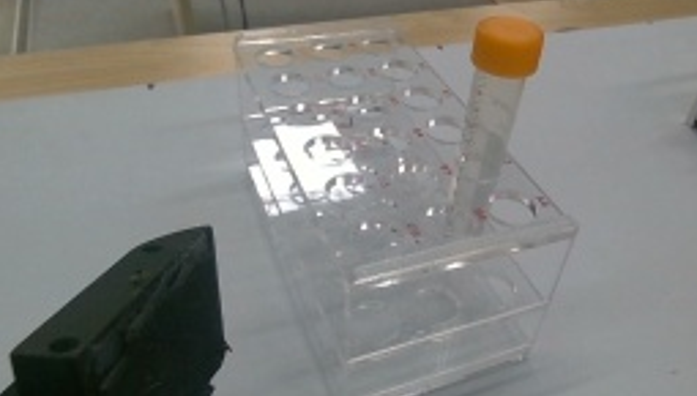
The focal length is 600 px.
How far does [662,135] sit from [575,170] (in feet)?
0.26

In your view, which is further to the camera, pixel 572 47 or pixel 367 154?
pixel 572 47

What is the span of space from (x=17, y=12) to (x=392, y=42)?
213.8cm

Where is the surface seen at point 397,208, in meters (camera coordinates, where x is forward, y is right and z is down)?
(0.193, 0.016, 0.004)

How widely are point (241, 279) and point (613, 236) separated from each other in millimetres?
182

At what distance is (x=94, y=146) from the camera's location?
0.33 meters

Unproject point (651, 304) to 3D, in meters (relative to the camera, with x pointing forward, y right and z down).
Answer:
(0.254, 0.137, 0.048)

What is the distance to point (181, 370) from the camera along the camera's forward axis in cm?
8.3

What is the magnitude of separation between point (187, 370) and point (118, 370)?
0.02 meters

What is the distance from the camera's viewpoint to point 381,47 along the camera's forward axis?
0.915 ft

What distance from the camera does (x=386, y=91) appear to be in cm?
25.1

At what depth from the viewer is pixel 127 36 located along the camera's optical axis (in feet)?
6.42

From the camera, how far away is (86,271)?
26.3cm

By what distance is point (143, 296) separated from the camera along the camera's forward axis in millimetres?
77

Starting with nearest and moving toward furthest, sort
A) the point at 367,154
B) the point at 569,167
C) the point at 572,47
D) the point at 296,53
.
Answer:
the point at 367,154
the point at 296,53
the point at 569,167
the point at 572,47

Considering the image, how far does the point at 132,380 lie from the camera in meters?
0.07

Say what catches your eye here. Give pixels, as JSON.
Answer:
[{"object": "clear plastic rack", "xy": [411, 236]}]

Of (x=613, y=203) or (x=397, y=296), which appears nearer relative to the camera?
(x=397, y=296)
